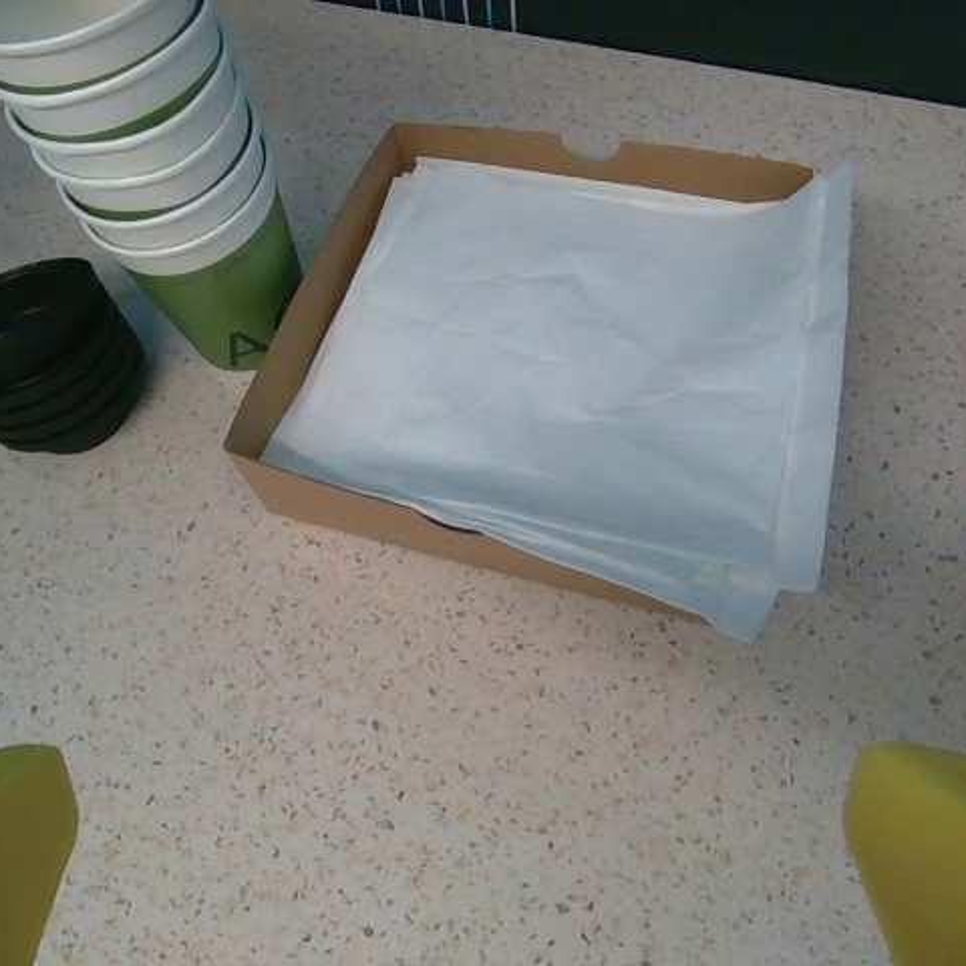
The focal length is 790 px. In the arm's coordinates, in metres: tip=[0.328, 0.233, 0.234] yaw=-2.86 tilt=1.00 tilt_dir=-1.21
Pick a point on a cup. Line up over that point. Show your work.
Cup: at (226, 282)
Going straight down, the gripper lands at: (536, 902)
Error right in the picture ≈ -0.122 m
Error up in the picture ≈ 0.249 m
Picture right, in the arm's axes = (cos(yaw), sin(yaw)) = (cos(-2.86), sin(-2.86)) = (-0.961, -0.278)
Picture up, in the arm's axes = (-sin(yaw), cos(yaw)) = (0.278, -0.961)
Move = error right × picture right + error up × picture up = -0.122 × (-0.961, -0.278) + 0.249 × (0.278, -0.961) = (0.186, -0.205) m
Target = tip + move = (0.328, 0.233) + (0.186, -0.205) = (0.514, 0.028) m
Distance to move = √(0.186² + (-0.205)²) = 0.277 m
Lined up before the move (within 0.02 m)? 0.277 ≥ 0.02, so no
